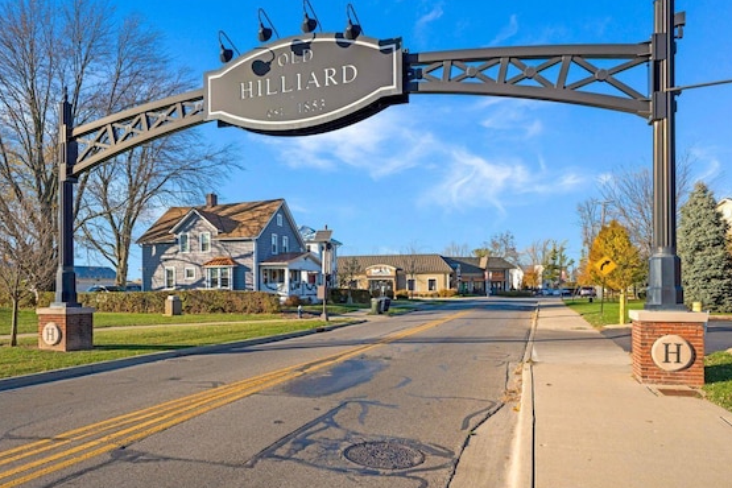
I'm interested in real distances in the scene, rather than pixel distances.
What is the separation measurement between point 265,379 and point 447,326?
580 inches

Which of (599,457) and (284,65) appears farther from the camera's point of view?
(284,65)

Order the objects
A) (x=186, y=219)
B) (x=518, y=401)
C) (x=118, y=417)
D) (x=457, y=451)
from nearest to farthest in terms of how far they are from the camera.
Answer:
1. (x=457, y=451)
2. (x=118, y=417)
3. (x=518, y=401)
4. (x=186, y=219)

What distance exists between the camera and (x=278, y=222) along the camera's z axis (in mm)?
42845

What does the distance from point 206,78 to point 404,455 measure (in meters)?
8.90

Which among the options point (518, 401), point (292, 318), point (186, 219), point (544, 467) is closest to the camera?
point (544, 467)

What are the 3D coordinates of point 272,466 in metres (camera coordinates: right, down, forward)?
(-0.89, 2.11, 5.09)

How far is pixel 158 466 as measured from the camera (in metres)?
5.00

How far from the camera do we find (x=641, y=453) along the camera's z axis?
5185 mm

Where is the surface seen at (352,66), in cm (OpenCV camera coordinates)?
(-25, -331, 1024)

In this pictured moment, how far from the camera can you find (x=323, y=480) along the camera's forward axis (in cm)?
476

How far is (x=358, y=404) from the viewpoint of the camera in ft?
25.5

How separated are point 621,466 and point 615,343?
11.6 meters

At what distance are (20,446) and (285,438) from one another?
277 centimetres

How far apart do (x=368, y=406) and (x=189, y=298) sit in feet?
85.2

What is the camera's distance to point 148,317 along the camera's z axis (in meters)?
26.9

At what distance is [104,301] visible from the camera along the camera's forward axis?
32356 millimetres

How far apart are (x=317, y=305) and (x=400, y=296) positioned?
2692cm

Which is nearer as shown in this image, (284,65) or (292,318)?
(284,65)

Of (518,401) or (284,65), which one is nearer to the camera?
(518,401)

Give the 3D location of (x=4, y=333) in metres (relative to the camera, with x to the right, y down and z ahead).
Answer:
(-12.13, 2.99, 17.79)

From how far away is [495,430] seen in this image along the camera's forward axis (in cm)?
659

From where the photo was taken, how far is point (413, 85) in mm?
10003
